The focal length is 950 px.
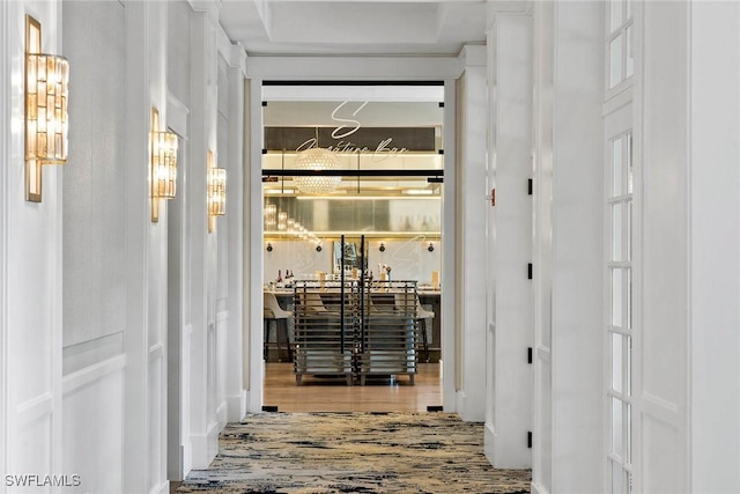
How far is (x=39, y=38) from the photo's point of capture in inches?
115

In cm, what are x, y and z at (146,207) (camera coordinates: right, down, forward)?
(-106, -19, 449)

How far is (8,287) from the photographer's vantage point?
267 cm

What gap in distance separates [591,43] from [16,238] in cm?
265

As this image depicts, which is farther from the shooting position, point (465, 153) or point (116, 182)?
point (465, 153)

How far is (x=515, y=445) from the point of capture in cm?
616

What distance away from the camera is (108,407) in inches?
166

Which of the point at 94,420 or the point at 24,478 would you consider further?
the point at 94,420

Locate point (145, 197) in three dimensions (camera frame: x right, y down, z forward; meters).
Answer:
(-1.06, -0.23, 4.48)

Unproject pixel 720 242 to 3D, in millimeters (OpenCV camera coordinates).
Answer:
(928, -12, 2512)

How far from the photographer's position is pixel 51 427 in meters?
3.05

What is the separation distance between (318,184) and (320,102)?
4.23ft

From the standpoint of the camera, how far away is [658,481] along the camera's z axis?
2.80 m

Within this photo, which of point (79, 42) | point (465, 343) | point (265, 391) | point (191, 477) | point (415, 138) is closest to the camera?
point (79, 42)

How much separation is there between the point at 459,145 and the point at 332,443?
290 cm

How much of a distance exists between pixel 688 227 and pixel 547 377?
226 cm

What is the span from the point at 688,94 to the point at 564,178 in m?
1.71

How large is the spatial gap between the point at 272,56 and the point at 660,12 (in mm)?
5937

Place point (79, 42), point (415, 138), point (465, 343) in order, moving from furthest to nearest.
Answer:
point (415, 138) > point (465, 343) > point (79, 42)

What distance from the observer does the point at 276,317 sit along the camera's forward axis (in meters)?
12.0

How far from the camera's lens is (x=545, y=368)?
184 inches

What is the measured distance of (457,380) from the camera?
27.6ft
